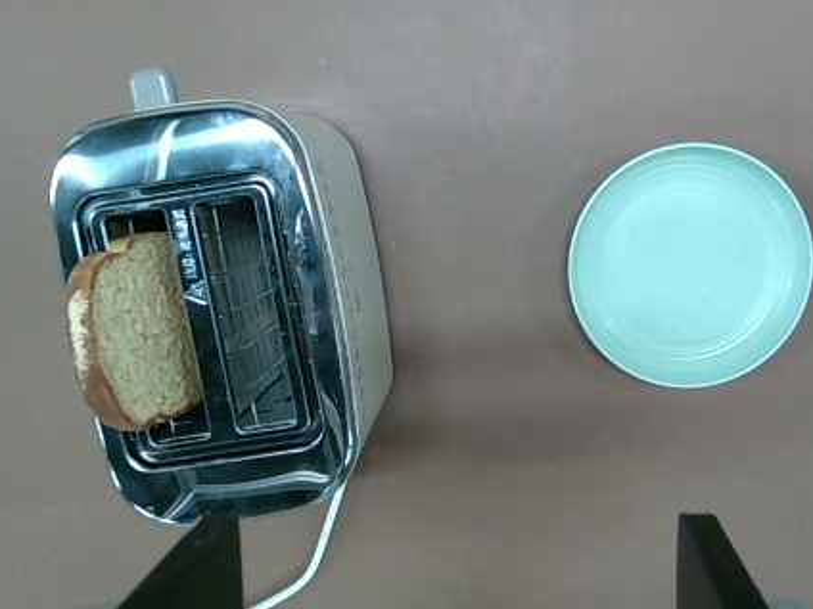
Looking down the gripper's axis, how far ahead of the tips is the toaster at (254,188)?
About 26.3 cm.
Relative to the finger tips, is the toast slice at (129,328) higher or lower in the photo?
Higher.
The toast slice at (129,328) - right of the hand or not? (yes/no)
No.
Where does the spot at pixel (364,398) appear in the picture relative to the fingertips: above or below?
Above.
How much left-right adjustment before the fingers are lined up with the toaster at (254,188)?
13.4 cm to the left.
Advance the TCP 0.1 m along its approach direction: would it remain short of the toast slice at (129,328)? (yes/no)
Yes.
